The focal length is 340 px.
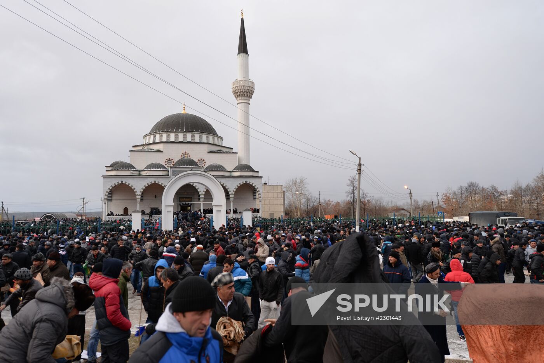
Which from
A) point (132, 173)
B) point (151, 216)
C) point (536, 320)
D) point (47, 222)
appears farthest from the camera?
point (132, 173)

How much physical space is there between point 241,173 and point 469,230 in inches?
1121

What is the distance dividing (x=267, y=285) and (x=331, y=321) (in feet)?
11.8

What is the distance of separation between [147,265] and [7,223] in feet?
69.8

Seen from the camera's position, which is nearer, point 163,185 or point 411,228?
point 411,228

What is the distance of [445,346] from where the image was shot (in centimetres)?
462

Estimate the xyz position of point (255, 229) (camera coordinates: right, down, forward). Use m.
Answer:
(-0.73, 2.18, 15.24)

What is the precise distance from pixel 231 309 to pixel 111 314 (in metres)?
1.35

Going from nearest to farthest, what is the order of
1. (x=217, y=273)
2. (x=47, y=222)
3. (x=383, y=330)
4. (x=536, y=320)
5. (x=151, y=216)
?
(x=383, y=330) < (x=536, y=320) < (x=217, y=273) < (x=47, y=222) < (x=151, y=216)

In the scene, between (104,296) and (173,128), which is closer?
(104,296)

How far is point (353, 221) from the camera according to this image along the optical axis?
27.3m

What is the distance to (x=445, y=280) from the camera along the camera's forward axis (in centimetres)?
548

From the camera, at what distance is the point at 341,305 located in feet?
6.93

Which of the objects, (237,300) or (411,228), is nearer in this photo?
(237,300)

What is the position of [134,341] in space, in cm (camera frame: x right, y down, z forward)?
(-233, 270, 570)

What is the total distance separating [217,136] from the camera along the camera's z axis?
159 feet

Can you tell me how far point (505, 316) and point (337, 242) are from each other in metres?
1.56

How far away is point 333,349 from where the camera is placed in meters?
2.18

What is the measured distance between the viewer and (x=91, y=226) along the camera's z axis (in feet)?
63.7

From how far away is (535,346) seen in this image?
2543mm

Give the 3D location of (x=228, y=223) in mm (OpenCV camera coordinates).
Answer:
(-3136, 2983, 24156)

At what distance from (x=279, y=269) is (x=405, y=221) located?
71.0 feet

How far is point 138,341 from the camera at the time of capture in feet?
18.5
